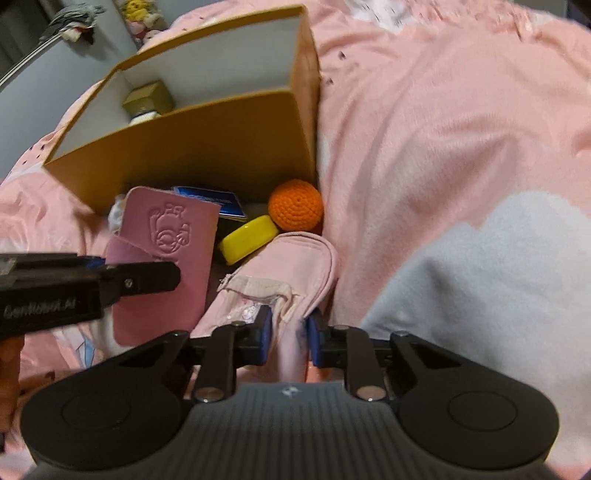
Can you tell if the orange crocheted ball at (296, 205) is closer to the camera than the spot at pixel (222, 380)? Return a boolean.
false
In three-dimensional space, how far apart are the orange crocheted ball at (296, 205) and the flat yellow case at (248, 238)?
roughly 4.3 cm
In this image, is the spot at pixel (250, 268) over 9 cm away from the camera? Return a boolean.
true
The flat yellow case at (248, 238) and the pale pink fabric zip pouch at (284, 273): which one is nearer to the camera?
the pale pink fabric zip pouch
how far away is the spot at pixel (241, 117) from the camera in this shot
roughly 16.7 cm
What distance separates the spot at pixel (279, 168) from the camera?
roughly 21.4 cm
